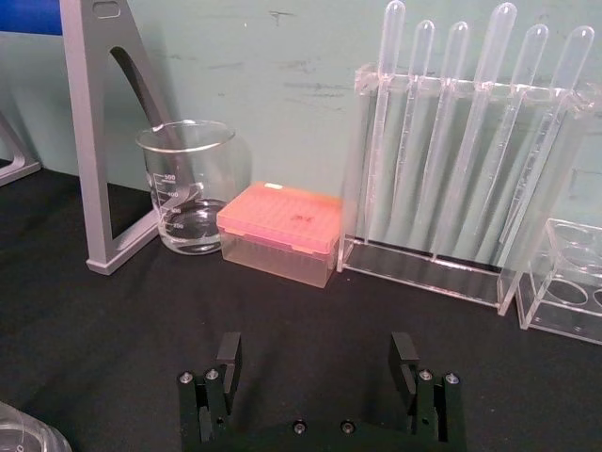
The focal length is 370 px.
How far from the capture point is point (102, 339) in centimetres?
29.0

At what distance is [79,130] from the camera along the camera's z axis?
311mm

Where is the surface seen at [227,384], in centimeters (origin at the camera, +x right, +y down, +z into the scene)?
(-2.7, 5.9, 13.8)

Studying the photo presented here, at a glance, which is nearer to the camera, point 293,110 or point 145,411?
point 145,411

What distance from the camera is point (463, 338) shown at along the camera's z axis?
295 mm

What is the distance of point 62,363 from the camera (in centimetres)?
27.1

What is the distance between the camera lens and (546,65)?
0.913 ft

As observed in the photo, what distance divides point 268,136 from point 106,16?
175 millimetres

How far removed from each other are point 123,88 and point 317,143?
0.243 meters

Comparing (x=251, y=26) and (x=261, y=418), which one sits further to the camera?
(x=251, y=26)

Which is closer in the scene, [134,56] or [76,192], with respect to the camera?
[134,56]

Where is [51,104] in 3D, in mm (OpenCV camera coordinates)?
(-334, -163, 495)

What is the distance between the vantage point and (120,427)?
0.231m

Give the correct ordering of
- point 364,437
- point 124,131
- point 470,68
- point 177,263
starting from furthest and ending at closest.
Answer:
1. point 124,131
2. point 177,263
3. point 470,68
4. point 364,437

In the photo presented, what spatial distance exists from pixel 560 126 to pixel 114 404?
0.362 meters

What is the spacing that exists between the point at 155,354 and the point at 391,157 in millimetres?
268

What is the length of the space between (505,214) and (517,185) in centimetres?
3.2

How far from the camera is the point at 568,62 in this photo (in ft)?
0.851

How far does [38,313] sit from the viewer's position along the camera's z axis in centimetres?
31.2

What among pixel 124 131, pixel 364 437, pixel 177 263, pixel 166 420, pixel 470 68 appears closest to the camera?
pixel 364 437

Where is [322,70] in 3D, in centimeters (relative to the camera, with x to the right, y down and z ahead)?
(2.2, -14.5, 34.3)

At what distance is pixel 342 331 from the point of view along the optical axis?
30.0 cm

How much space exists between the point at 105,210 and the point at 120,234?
58 mm
